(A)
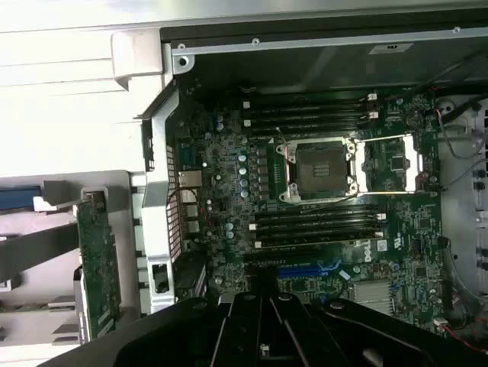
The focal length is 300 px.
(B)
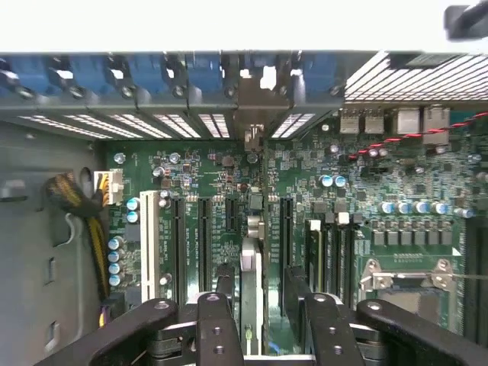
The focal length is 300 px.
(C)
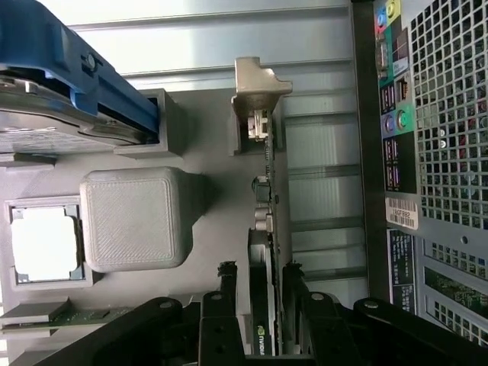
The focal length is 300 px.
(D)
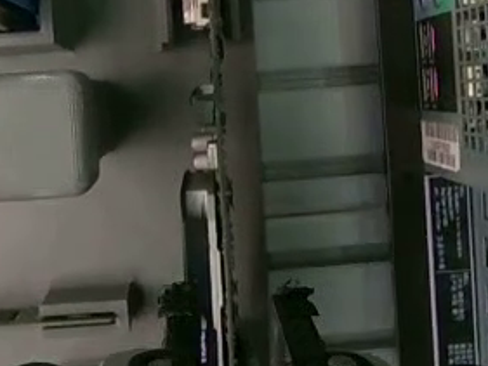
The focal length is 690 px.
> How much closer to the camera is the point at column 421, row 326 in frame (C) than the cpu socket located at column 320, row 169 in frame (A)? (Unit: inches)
10.4
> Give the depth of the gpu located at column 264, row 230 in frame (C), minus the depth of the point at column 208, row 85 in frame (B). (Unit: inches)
1.5
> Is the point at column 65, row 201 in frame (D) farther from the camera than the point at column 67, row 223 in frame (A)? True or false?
false
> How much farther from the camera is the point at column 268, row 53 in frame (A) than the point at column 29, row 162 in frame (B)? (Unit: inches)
2.4
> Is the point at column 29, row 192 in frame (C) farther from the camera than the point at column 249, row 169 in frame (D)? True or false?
false
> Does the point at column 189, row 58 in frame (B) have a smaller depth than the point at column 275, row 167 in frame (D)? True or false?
true
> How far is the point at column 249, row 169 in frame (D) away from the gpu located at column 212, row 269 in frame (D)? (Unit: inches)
3.2
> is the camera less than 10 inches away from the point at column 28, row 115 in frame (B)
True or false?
true
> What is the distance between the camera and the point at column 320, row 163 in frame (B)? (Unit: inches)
9.0
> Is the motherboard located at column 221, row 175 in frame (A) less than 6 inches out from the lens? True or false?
false
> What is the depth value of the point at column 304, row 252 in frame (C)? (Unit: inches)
9.0
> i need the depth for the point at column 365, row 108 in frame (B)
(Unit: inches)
8.0
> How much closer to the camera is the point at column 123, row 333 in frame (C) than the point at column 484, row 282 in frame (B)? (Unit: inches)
5.8
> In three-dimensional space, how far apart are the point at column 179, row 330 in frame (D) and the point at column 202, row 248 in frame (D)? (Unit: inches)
3.7
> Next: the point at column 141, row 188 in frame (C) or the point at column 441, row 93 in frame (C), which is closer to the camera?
point at column 141, row 188 in frame (C)
